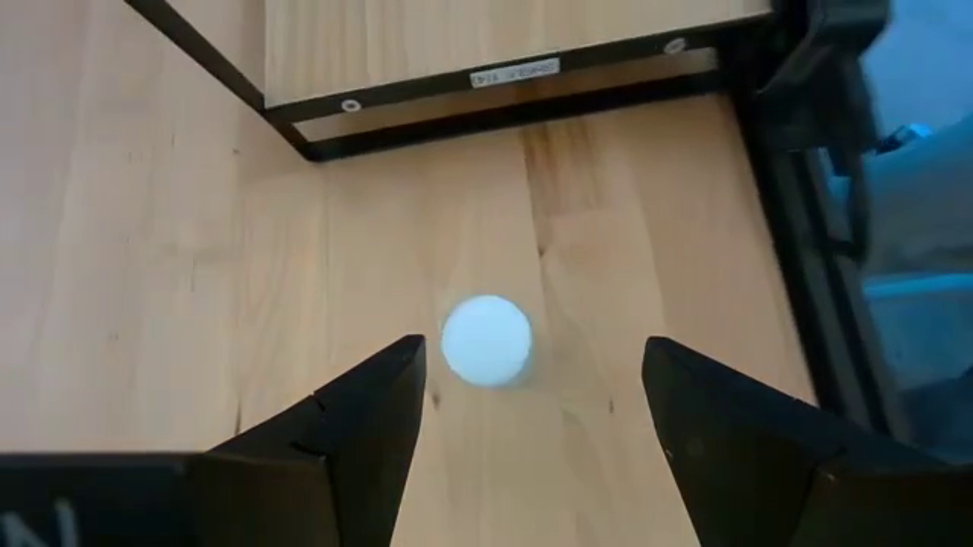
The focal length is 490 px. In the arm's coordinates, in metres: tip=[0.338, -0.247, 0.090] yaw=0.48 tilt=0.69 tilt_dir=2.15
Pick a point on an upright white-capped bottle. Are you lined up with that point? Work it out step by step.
Upright white-capped bottle: at (487, 338)
Where the gripper would land, going straight down: (537, 402)
Offset right in the image ≈ -0.015 m
Offset up in the image ≈ 0.013 m
Image right, in the arm's axes = (cos(yaw), sin(yaw)) = (cos(0.48), sin(0.48)) = (0.887, 0.462)
Image up, in the arm's axes = (-sin(yaw), cos(yaw)) = (-0.462, 0.887)
Move = offset right · image right + offset up · image up = -0.015 · (0.887, 0.462) + 0.013 · (-0.462, 0.887) = (-0.019, 0.005) m
New position = tip + move = (0.338, -0.247) + (-0.019, 0.005) = (0.319, -0.242) m
Distance to move = √((-0.019)² + 0.005²) = 0.01965 m
Lined up (within 0.02 m)? 0.01965 < 0.02, so yes
